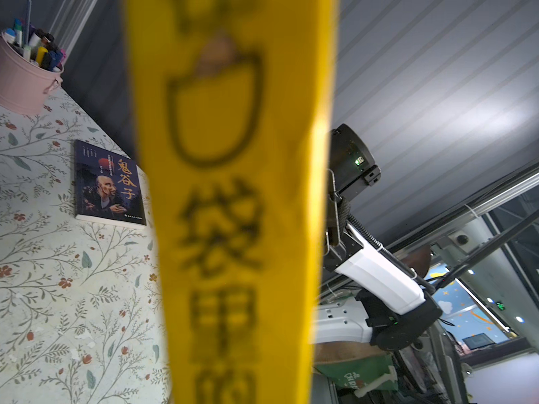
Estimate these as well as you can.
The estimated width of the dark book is 15 cm.
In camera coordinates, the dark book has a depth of 54 cm.
